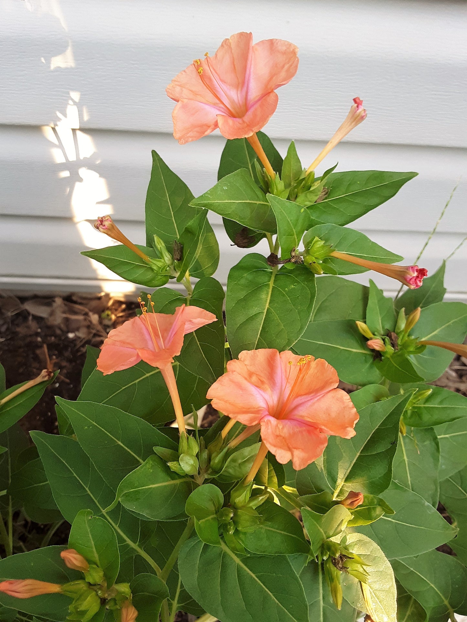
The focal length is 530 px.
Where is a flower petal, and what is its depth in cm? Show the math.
Location: (292, 441)
Edge pixels: (261, 428), (322, 453)
Size in pixels = √((322 − 261)² + (453 − 428)²) = 66 px
Real size ≈ 1.4 cm
Depth = focal length × real size / size in pixels = 530 × 1.4 / 66 = 11.2 cm
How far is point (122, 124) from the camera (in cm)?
20.5
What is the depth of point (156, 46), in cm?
17.7
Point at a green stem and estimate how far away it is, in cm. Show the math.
Location: (177, 550)
Edge pixels: (162, 579), (193, 518)
Size in pixels = √((193 − 162)² + (579 − 518)²) = 68 px
Real size ≈ 1.9 cm
Depth = focal length × real size / size in pixels = 530 × 1.9 / 68 = 14.8 cm
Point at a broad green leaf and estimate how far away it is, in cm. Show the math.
Location: (83, 487)
Edge pixels: (34, 432), (145, 557)
Size in pixels = √((145 − 34)² + (557 − 432)²) = 167 px
Real size ≈ 4.8 cm
Depth = focal length × real size / size in pixels = 530 × 4.8 / 167 = 15.2 cm
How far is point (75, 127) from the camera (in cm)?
20.8
